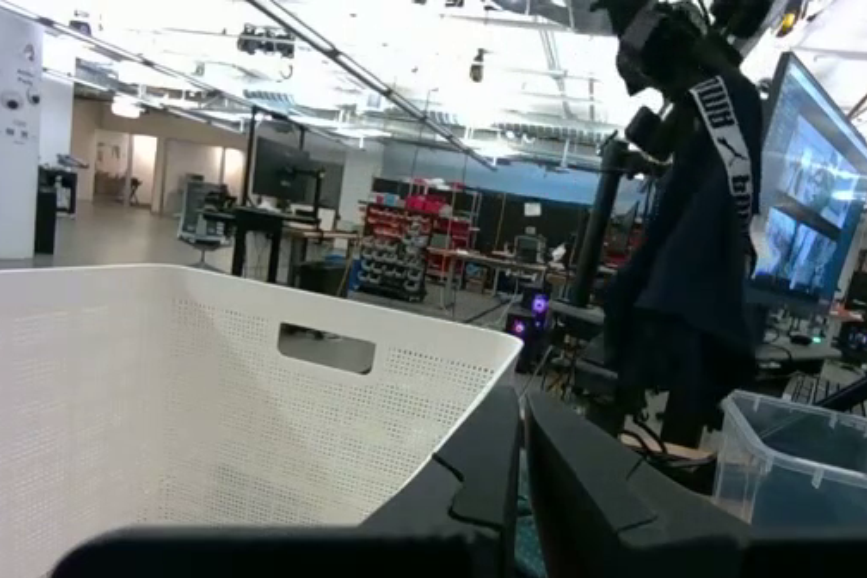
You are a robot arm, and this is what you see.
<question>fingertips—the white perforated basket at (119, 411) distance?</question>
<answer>39 centimeters.</answer>
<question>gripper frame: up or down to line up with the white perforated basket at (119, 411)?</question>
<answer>Down.</answer>
